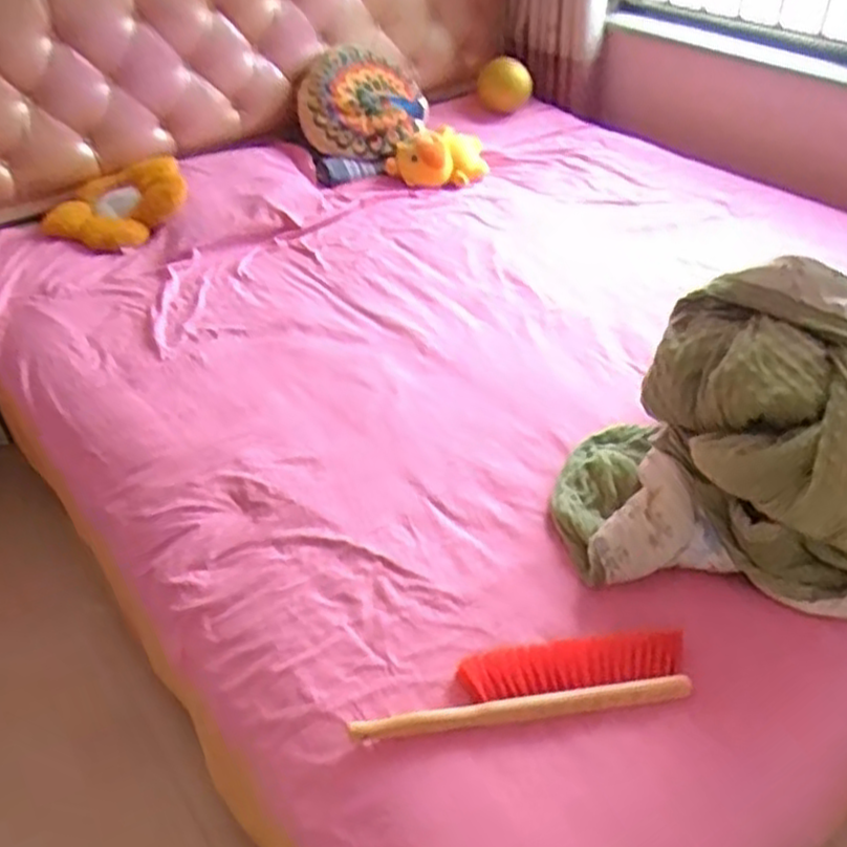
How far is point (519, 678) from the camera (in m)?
0.940
